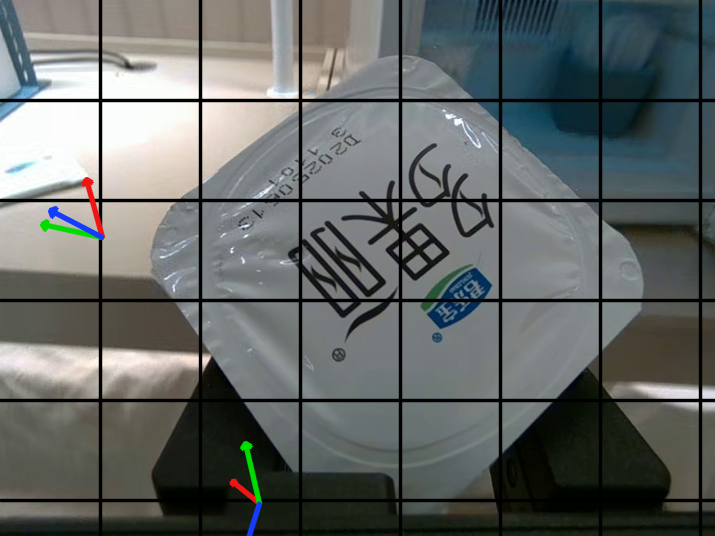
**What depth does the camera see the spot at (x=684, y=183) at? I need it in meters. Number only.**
0.493

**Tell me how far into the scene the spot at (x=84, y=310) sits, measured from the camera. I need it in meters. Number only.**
0.420

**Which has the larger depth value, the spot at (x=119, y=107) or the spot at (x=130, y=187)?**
spot at (x=119, y=107)

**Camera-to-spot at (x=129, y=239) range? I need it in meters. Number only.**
0.440

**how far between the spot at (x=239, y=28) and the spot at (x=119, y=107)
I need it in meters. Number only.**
0.337

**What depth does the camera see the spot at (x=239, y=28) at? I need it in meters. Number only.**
0.921

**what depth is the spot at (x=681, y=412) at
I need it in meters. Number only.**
0.653

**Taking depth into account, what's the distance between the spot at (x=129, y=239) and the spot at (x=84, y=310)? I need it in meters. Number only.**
0.074

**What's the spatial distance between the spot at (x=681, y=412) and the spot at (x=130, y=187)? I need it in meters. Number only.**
0.746

